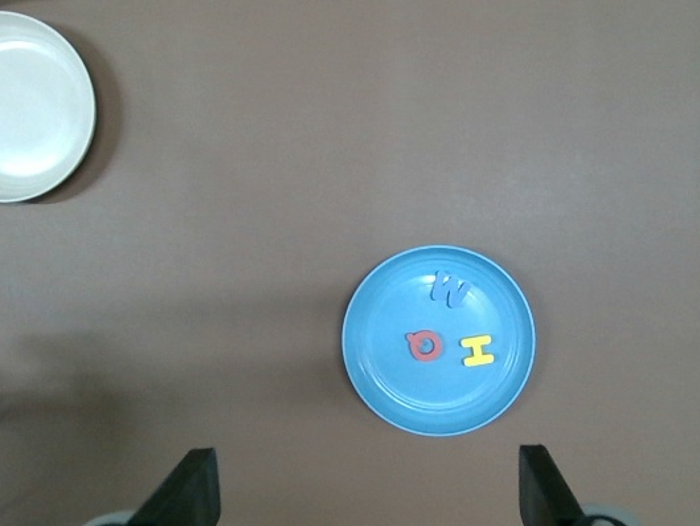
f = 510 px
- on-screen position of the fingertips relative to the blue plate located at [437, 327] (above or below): below
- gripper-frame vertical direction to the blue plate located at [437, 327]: down
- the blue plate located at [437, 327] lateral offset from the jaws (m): 0.050 to the right
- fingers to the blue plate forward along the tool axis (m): 0.375
